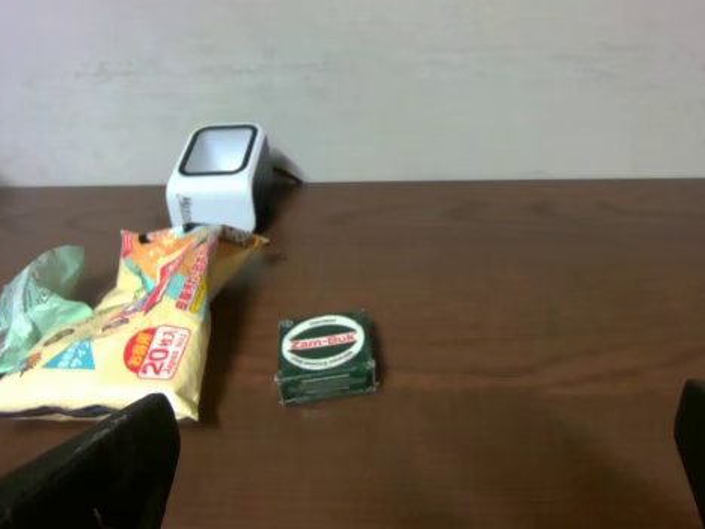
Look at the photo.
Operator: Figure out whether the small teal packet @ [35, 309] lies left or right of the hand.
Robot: Left.
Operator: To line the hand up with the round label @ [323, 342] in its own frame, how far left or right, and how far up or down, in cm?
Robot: 6.4 centimetres left, 11.7 centimetres down.
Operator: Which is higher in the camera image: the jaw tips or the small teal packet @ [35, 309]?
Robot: The small teal packet @ [35, 309].
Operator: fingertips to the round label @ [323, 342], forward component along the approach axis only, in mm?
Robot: About 201 millimetres.
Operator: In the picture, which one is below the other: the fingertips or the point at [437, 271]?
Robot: The fingertips.
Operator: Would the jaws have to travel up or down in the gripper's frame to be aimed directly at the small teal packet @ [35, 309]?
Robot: Down.
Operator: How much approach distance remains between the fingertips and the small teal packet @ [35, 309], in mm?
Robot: About 224 millimetres.
